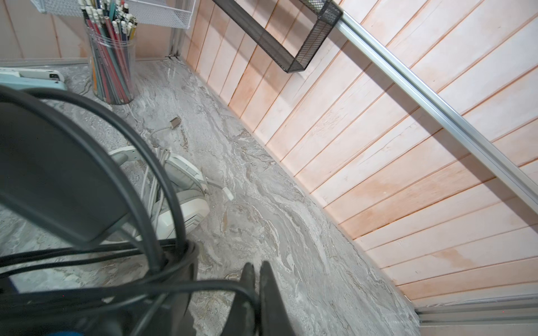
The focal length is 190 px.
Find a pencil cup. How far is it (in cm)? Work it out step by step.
Location: (113, 51)
Edge pixels: (111, 38), (112, 104)
Size in pixels = √((112 − 111)² + (104 − 38)²) = 66 px
True size ≈ 14.3 cm
Distance = focal length × true size / size in pixels = 190 × 14.3 / 66 = 41.2 cm
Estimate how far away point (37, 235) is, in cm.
27.6
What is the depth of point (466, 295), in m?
0.51
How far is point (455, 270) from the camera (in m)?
0.51
